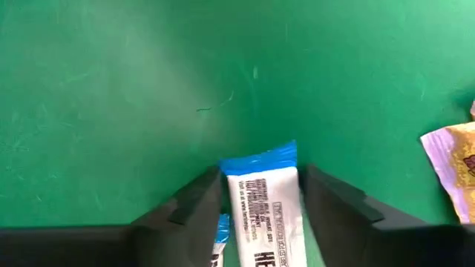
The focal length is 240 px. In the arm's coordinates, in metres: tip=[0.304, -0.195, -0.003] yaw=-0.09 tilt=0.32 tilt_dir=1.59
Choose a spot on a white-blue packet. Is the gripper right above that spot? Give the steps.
White-blue packet: at (266, 200)
Where the gripper would land: (264, 174)
Offset right in the picture ≈ 0.001 m
Offset up in the picture ≈ -0.010 m
Picture right, in the arm's axes = (cos(yaw), sin(yaw)) = (cos(-0.09), sin(-0.09)) = (0.996, -0.090)
Picture up, in the arm's axes = (-sin(yaw), cos(yaw)) = (0.090, 0.996)
Move = offset right · picture right + offset up · picture up = 0.001 · (0.996, -0.090) + (-0.010) · (0.090, 0.996) = (0.000, -0.010) m
Goal = tip + move = (0.304, -0.195) + (0.000, -0.010) = (0.304, -0.205) m
Length of the move = √(0.000² + (-0.010)²) = 0.010 m
Lined up (within 0.02 m)? 0.010 < 0.02, so yes
